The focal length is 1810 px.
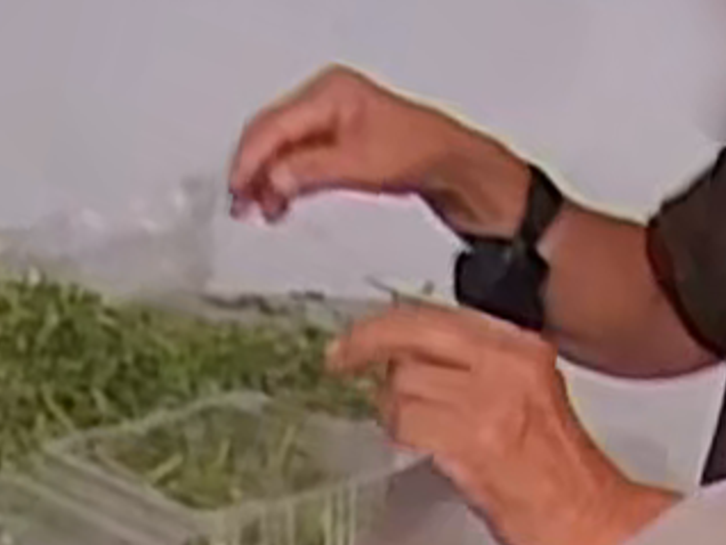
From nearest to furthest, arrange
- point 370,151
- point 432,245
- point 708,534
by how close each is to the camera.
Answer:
point 708,534
point 370,151
point 432,245

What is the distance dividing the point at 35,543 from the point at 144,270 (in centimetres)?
40.3

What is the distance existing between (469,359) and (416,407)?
0.031m

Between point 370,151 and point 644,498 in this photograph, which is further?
point 370,151

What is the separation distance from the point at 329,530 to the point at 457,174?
1.097 feet

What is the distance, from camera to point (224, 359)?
3.196 feet

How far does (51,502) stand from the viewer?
74.3 centimetres

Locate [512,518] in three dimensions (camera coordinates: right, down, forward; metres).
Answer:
(0.062, 0.102, 0.743)

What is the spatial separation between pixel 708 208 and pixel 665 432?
17.3cm

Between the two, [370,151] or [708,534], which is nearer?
[708,534]

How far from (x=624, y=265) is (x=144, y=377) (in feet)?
1.035

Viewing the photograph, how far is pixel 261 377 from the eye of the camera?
975 millimetres

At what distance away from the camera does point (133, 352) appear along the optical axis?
0.924 metres

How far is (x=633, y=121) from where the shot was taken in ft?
3.499

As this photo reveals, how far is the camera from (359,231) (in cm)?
107.2

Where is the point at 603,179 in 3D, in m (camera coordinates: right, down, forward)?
(0.148, -0.057, 1.110)

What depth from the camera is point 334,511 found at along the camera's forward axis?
73.1cm

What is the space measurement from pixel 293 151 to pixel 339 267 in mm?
152

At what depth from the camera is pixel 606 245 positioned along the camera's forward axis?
1068mm

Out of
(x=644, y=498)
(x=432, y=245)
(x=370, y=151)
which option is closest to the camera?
(x=644, y=498)

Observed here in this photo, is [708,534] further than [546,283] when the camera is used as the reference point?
No

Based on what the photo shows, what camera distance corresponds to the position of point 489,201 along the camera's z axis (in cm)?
104.2

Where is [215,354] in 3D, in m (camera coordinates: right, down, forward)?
(-0.079, 0.044, 0.974)
